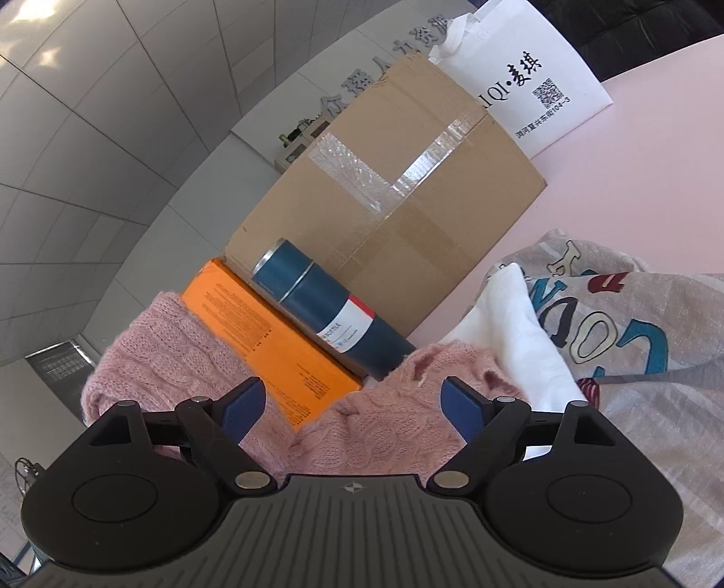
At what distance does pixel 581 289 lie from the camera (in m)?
0.195

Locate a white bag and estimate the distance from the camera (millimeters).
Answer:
(530, 77), 412 millimeters

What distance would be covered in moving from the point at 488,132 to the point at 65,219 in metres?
3.113

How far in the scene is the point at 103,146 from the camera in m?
1.915

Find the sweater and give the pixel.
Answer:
(389, 430)

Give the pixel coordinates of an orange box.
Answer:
(276, 348)

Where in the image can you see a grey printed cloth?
[643,344]

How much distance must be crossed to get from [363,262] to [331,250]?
47mm

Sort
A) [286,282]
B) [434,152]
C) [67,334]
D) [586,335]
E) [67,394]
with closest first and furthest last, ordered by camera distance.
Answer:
[586,335] < [286,282] < [434,152] < [67,394] < [67,334]

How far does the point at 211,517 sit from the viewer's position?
4.5 centimetres

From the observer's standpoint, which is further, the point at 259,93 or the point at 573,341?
the point at 259,93

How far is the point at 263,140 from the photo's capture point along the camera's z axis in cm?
382.9

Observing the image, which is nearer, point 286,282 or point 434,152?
point 286,282

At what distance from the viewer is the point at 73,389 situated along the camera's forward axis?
2.906 metres

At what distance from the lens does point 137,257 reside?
148.23 inches

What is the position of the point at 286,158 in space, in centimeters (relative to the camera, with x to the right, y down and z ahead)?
(-73.9, -166.5, 363.1)

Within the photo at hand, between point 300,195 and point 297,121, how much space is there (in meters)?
4.079

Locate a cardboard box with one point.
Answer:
(389, 190)

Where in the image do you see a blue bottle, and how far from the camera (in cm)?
(326, 312), 39.3 cm

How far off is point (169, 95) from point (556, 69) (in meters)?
2.930

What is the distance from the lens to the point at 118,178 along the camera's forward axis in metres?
2.432

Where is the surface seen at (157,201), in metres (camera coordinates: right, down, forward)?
(-2.346, -1.214, 3.512)

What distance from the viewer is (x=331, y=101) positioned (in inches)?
152.84
